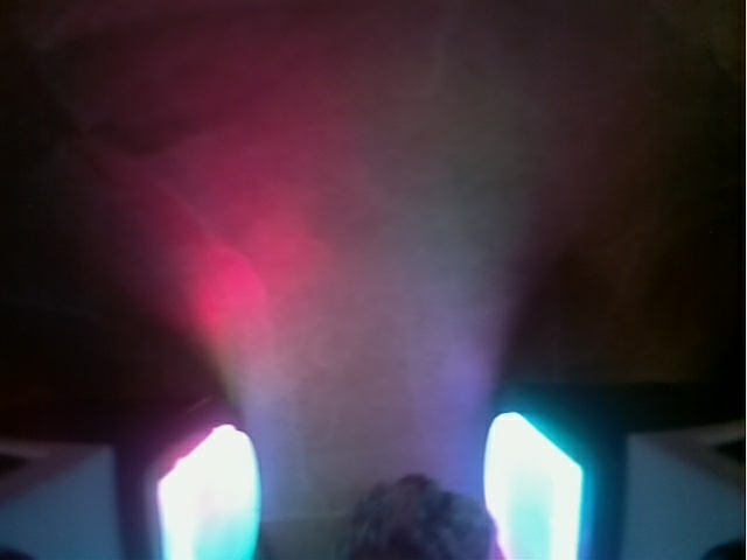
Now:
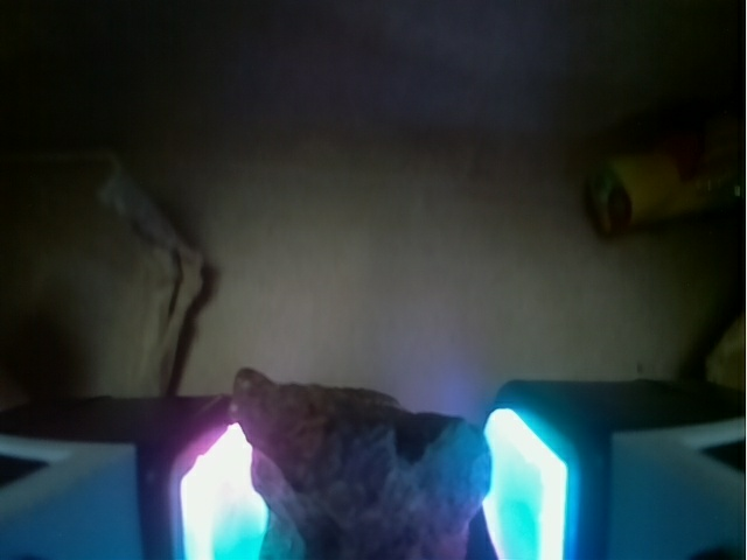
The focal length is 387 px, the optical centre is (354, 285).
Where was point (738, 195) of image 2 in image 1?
out of view
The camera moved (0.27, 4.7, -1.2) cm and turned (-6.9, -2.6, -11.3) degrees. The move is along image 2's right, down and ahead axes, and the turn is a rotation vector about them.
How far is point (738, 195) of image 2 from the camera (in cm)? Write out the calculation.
Same point in image 1: out of view, so can't triangulate
Estimated depth ≈ 6.2 cm
